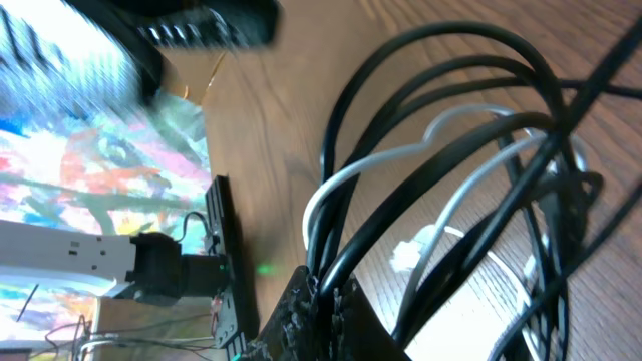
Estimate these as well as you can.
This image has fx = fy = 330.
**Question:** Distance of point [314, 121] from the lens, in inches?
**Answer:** 17.6

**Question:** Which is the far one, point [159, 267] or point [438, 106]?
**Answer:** point [159, 267]

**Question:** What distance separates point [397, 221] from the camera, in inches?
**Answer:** 12.0

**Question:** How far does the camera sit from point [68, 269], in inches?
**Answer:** 14.2

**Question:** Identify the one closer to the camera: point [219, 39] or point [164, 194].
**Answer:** point [219, 39]

